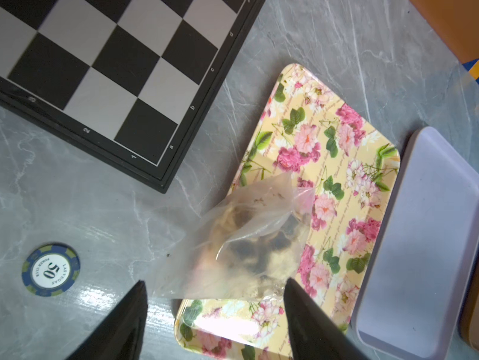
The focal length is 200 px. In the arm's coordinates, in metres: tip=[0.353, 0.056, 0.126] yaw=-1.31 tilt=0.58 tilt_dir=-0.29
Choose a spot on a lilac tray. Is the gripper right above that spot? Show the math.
Lilac tray: pixel (406, 314)
Going straight down, the gripper lands at: (181, 232)
Offset right in the picture ~ 0.339 m
Offset up in the picture ~ -0.143 m
Picture right, in the arm's axes = (cos(yaw), sin(yaw)) = (cos(-1.31), sin(-1.31)) = (0.258, -0.966)
Picture up, in the arm's axes = (-sin(yaw), cos(yaw)) = (0.966, 0.258)
Move = offset right * picture right + offset up * picture up = 0.339 * (0.258, -0.966) + (-0.143) * (0.966, 0.258) = (-0.051, -0.364) m
Target = tip + move = (0.353, 0.056) + (-0.051, -0.364) = (0.302, -0.308) m
Distance to move = sqrt((-0.051)**2 + (-0.364)**2) = 0.368 m
Lined up (within 0.02 m)? 0.368 >= 0.02, so no
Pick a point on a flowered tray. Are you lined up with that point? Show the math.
Flowered tray: pixel (312, 138)
Going straight down, the gripper lands at: (181, 232)
Offset right in the picture ~ 0.156 m
Offset up in the picture ~ 0.096 m
Picture right, in the arm's axes = (cos(yaw), sin(yaw)) = (cos(-1.31), sin(-1.31)) = (0.258, -0.966)
Picture up, in the arm's axes = (-sin(yaw), cos(yaw)) = (0.966, 0.258)
Move = offset right * picture right + offset up * picture up = 0.156 * (0.258, -0.966) + 0.096 * (0.966, 0.258) = (0.133, -0.126) m
Target = tip + move = (0.353, 0.056) + (0.133, -0.126) = (0.486, -0.070) m
Distance to move = sqrt(0.133**2 + (-0.126)**2) = 0.183 m
Lined up (within 0.02 m)? 0.183 >= 0.02, so no
